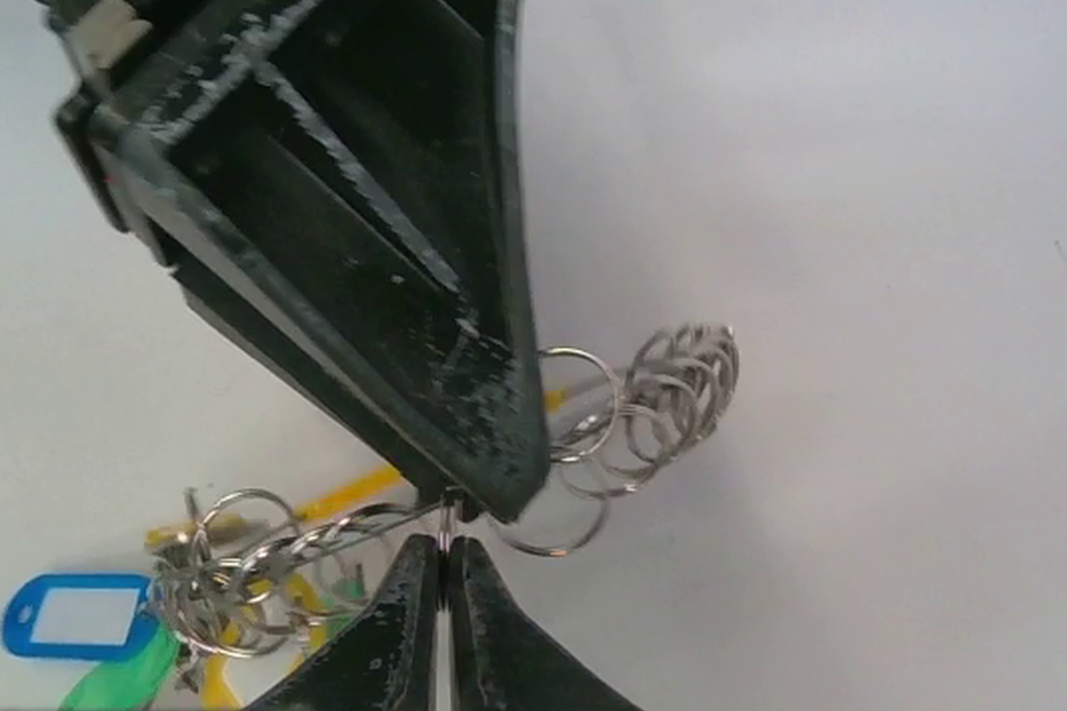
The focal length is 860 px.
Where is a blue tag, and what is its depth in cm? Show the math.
Location: (77, 615)
Edges: (5, 616), (151, 616)
Span in pixels = 151 − 5 = 146 px
Physical span ≈ 3.7 cm
Distance = focal length × physical span ÷ span in pixels = 860 × 3.7 ÷ 146 = 21.8 cm
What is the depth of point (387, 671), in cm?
8.8
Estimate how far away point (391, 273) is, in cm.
13.6
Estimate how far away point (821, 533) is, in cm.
30.3
